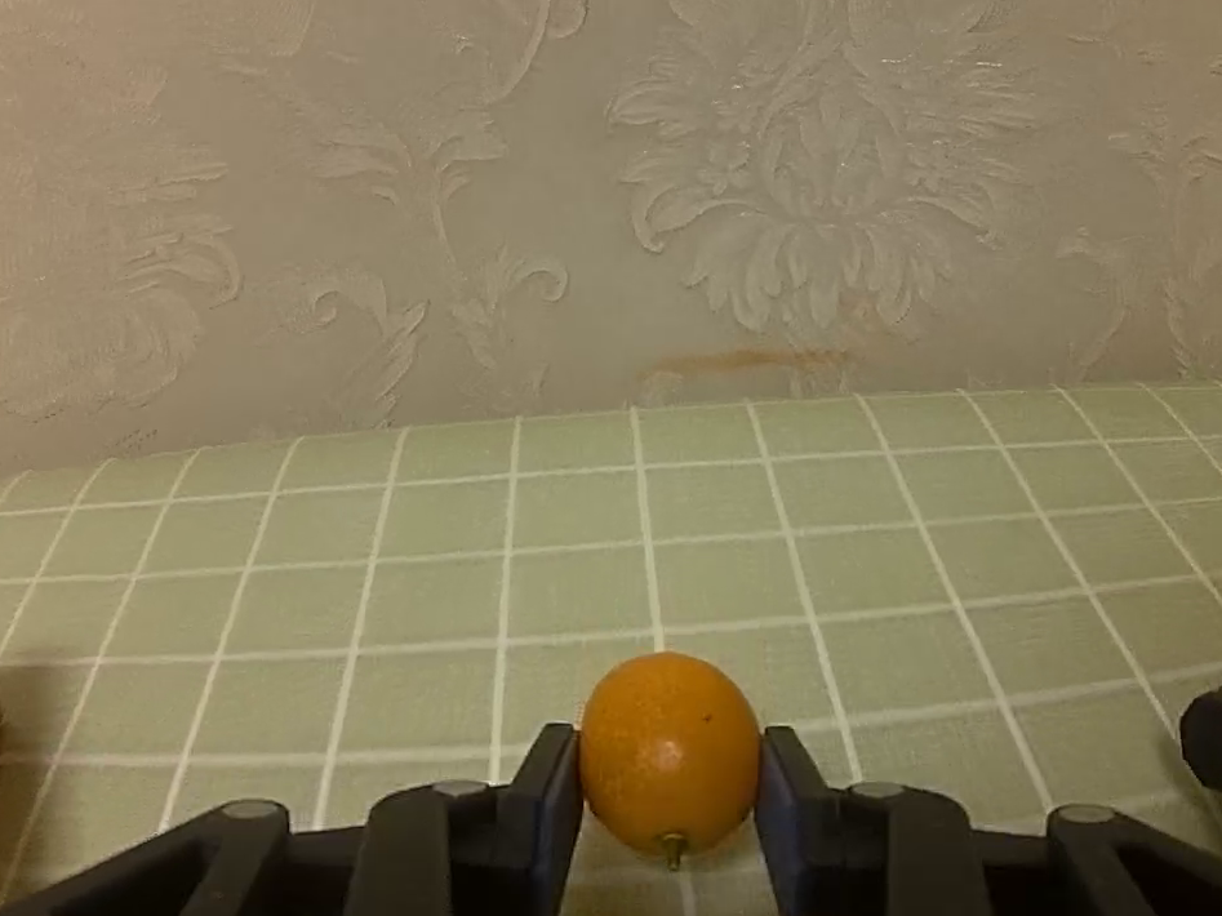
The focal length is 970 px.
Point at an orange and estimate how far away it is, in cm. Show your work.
Pixel: (670, 737)
Endpoints: (664, 855), (673, 653)
Span in pixels = sqrt((673 - 664)^2 + (855 - 653)^2) = 202 px
True span ≈ 3.2 cm
Depth = focal length * true span / span in pixels = 970 * 3.2 / 202 = 15.4 cm
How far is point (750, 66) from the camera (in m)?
0.281
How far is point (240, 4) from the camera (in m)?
0.249
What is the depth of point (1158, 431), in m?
0.301
